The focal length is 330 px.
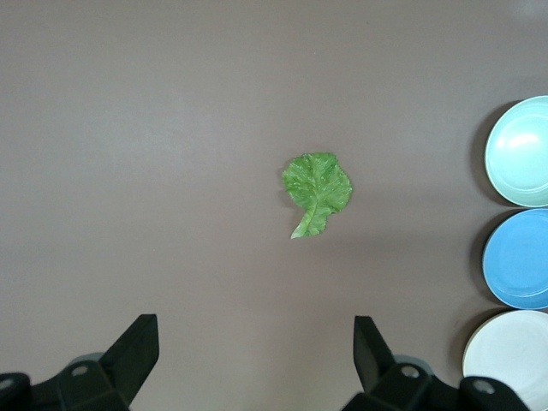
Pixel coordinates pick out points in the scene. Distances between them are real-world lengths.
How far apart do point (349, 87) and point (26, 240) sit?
678 mm

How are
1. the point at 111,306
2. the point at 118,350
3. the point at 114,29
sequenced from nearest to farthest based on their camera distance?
the point at 118,350
the point at 114,29
the point at 111,306

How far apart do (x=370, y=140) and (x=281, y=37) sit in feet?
0.804

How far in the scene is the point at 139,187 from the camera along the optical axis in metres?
0.622

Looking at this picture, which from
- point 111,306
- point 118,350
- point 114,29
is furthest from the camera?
point 111,306

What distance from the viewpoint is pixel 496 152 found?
1.968 ft

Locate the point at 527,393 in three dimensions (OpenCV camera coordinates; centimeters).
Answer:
(51.3, 37.6, 67.4)

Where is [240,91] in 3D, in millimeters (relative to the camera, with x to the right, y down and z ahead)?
(-66, -213, 599)

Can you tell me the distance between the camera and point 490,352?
663 mm

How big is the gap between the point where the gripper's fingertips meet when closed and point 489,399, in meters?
0.101

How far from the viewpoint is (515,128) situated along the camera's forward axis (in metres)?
0.594

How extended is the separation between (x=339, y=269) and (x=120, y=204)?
17.25 inches

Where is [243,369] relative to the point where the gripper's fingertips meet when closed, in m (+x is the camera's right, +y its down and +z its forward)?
(-0.057, 0.266, 0.511)

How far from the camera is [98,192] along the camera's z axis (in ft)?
2.044

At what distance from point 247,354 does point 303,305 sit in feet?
0.510

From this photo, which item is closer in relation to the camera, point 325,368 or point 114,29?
point 114,29

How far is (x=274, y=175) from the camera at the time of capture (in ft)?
2.038

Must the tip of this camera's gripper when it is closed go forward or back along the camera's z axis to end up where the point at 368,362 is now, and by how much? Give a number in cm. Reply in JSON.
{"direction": "back", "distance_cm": 3.8}

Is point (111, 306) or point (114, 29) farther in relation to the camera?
point (111, 306)

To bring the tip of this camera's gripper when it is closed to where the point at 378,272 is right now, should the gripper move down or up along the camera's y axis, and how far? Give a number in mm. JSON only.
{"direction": "down", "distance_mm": 62}

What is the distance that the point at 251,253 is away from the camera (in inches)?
25.25

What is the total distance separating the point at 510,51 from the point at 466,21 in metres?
0.098

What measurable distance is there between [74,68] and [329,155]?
0.486 metres

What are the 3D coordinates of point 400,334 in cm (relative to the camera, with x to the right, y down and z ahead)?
(25.0, 25.3, 66.7)

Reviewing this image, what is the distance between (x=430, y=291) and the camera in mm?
654

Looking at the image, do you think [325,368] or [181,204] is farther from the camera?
[325,368]

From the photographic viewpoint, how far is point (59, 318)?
658 millimetres
